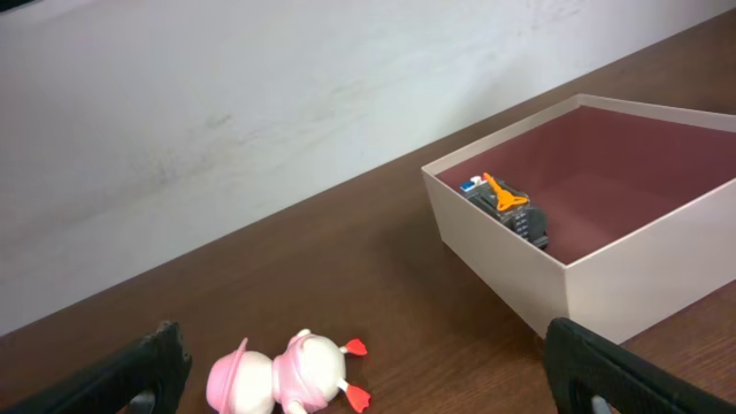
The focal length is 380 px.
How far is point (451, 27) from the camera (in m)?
0.592
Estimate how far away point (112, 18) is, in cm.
47.1
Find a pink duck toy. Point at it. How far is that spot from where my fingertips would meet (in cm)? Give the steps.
Where the fingertips would meet: pixel (366, 340), depth ≈ 9.5 cm
Pink duck toy: pixel (297, 381), depth ≈ 26.9 cm
Ahead = object depth - fingertip depth = 26.9 - 9.5 = 17.4 cm
Right of the fingertips ≈ -5.2 cm
Down from the fingertips ≈ 9.1 cm
Total distance = sqrt(ahead^2 + right^2 + down^2) = sqrt(17.4^2 + (-5.2)^2 + 9.1^2) = 20.3 cm
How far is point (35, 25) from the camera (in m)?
0.453
